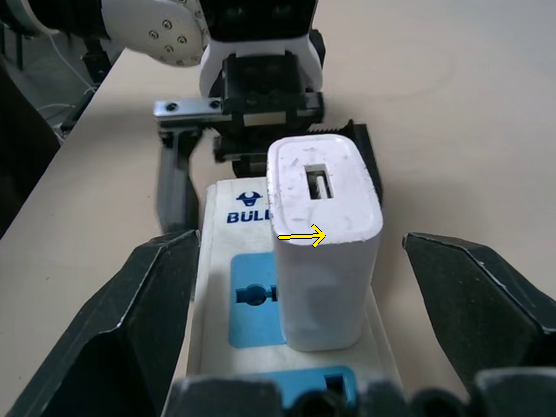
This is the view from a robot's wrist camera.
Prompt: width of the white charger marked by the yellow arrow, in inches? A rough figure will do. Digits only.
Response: 1

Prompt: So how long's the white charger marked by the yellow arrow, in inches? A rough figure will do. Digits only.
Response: 2

